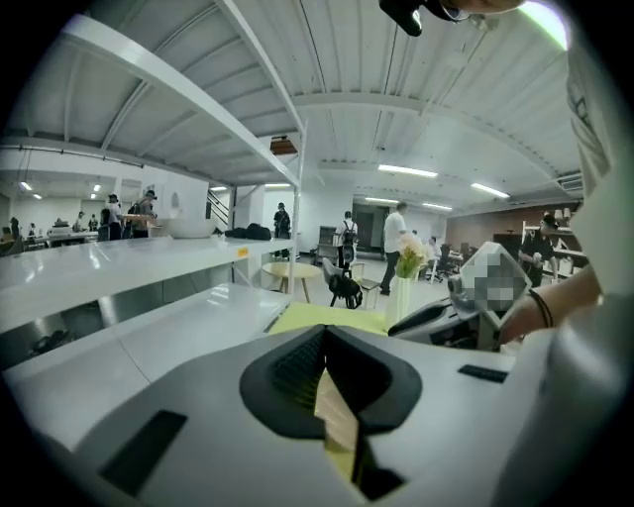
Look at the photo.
Along the viewing direction, how far away is the table at column 326, row 317?
=> Close to 0.58 m.
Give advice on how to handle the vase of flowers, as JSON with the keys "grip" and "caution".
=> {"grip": "hold the body of the vase gently and keep it upright", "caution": "avoid crushing the petals or tipping the vase over"}
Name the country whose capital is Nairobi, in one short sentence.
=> Nairobi is the capital of Kenya.
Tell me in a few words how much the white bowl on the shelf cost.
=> Can't tell from the photo.
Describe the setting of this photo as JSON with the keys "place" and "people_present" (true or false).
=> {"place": "large indoor workspace with a white ceiling and strip lights", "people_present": true}
